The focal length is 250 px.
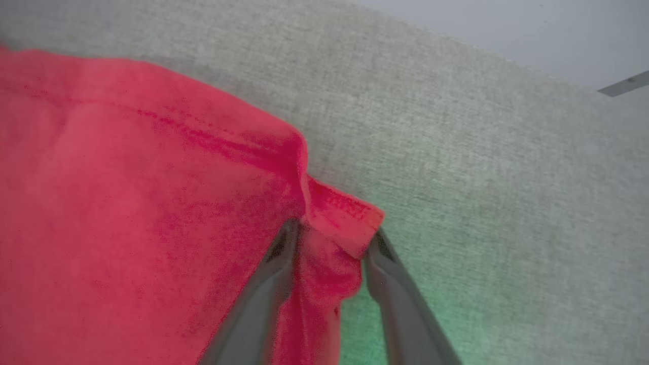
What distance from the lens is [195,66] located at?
0.104 m

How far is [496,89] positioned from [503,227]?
65 mm

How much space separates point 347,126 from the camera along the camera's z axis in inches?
4.18

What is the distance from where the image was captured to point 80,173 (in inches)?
3.32

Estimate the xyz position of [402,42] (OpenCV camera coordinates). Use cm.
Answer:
(3.7, -6.6, 11.7)

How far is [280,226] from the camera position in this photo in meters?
0.089

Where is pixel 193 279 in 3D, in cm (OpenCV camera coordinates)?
(-4.4, 3.3, 8.3)

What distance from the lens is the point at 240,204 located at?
0.292ft

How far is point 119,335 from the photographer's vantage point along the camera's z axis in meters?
0.077

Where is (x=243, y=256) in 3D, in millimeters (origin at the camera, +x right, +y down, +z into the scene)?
(-27, 26, 86)

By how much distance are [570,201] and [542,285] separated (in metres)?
0.042

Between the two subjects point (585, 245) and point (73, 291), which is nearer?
point (73, 291)

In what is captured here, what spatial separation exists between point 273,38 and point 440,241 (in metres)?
0.113

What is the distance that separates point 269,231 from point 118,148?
6.2cm

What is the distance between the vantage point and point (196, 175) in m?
0.089

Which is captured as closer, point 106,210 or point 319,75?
point 106,210

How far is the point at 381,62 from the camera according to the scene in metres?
0.114

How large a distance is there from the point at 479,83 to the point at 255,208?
4.61 inches

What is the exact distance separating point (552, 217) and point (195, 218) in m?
0.148

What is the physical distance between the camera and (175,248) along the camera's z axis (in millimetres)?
84
